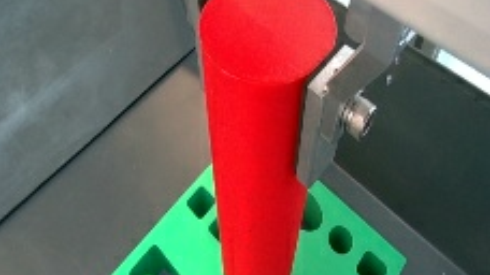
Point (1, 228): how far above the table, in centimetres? It's 0.0 cm up.
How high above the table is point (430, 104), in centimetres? It's 12.7 cm up.
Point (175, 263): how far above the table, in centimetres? It's 4.9 cm up.
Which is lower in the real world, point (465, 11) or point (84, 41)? It's point (84, 41).
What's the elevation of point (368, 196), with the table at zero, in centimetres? Its height is 0.0 cm.
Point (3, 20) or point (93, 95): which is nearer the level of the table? It's point (93, 95).
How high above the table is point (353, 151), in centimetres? Its height is 3.2 cm.
